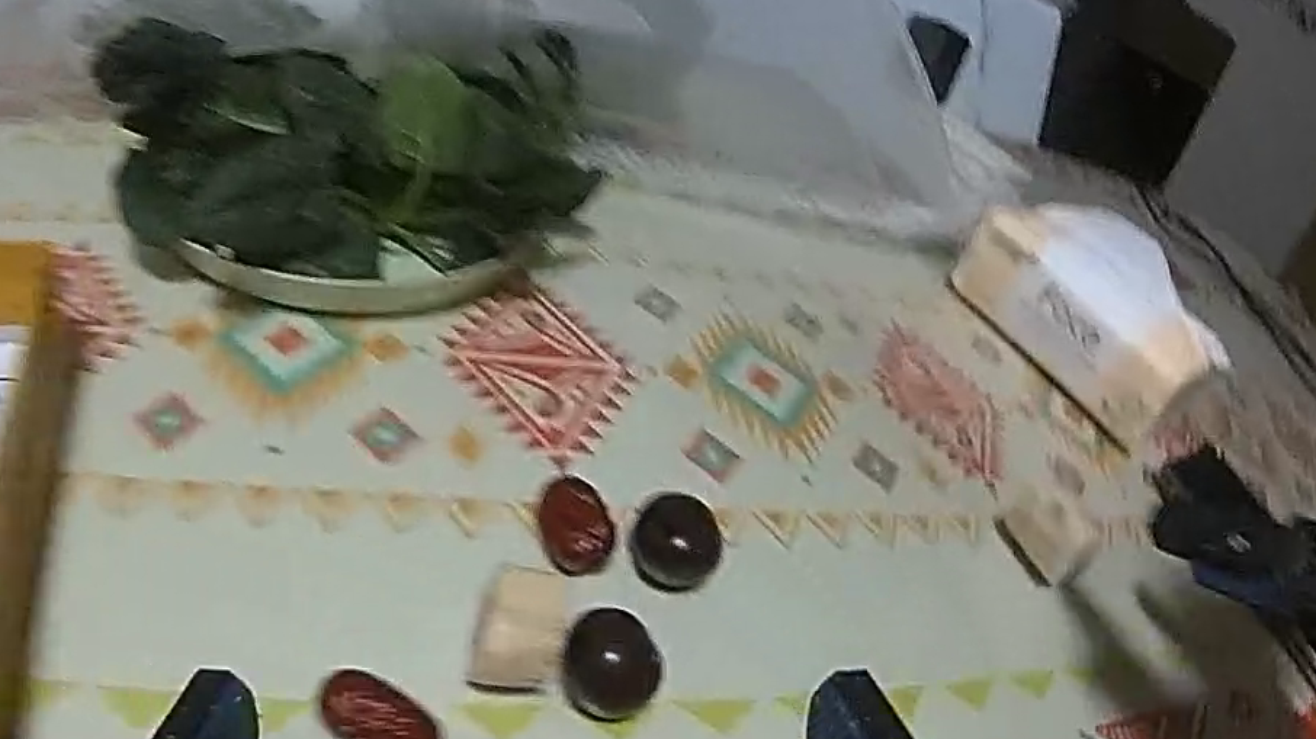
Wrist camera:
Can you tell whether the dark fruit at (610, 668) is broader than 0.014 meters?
yes
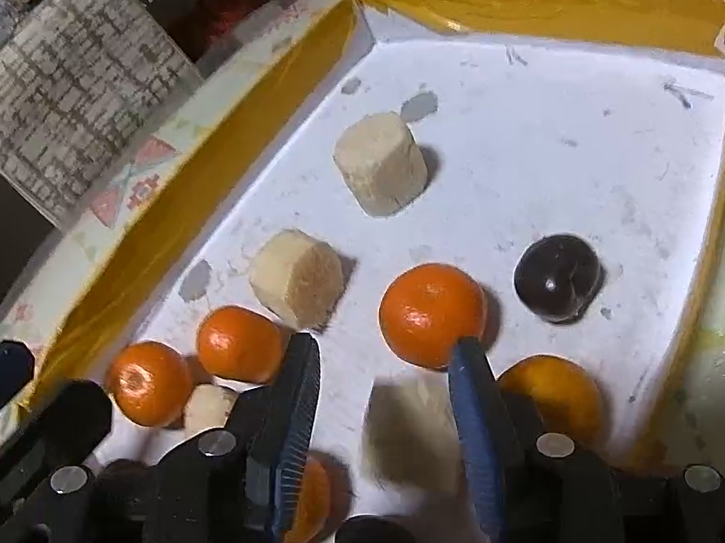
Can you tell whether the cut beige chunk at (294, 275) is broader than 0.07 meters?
no
